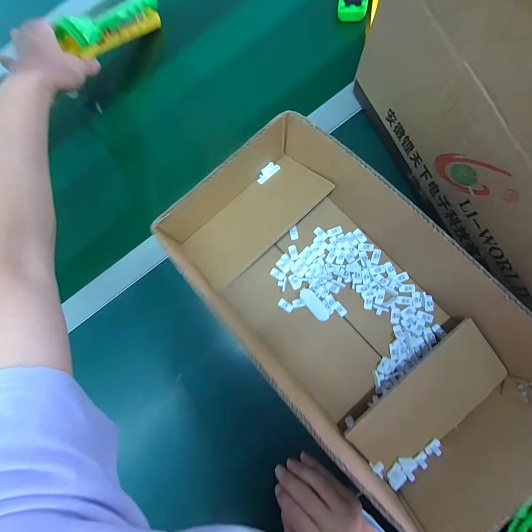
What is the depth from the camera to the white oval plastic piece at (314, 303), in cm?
32.4
